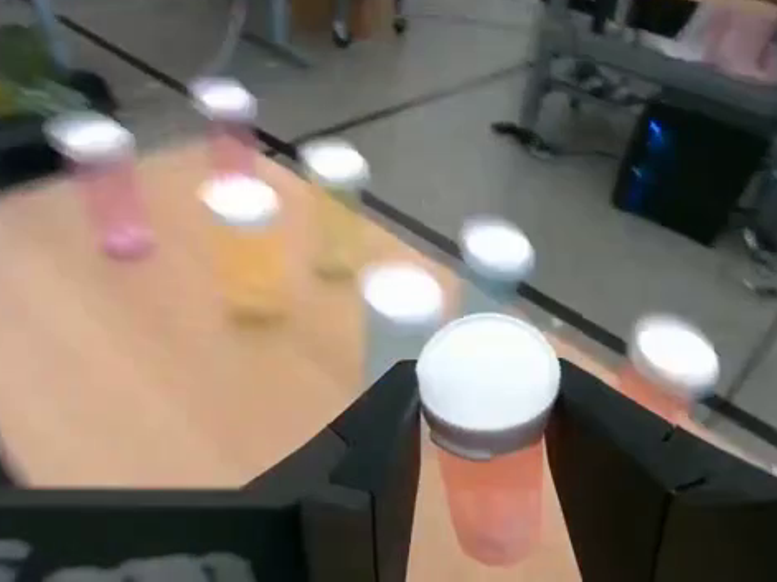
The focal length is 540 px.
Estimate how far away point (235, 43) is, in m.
3.199
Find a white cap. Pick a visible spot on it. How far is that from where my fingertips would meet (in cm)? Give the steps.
Where the fingertips would meet: at (477, 379), depth ≈ 10.9 cm
White cap: at (672, 350), depth ≈ 17.9 cm
Forward = object depth - fingertip depth = 17.9 - 10.9 = 7.0 cm
Right of the fingertips ≈ 7.3 cm
Down from the fingertips ≈ 0.2 cm
Straight-line distance = √(forward² + right² + down²) = √(7.0² + 7.3² + 0.2²) = 10.1 cm
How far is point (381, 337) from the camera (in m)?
0.181
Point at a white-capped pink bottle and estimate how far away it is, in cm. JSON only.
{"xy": [487, 365], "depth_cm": 9.3}
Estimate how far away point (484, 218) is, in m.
2.158
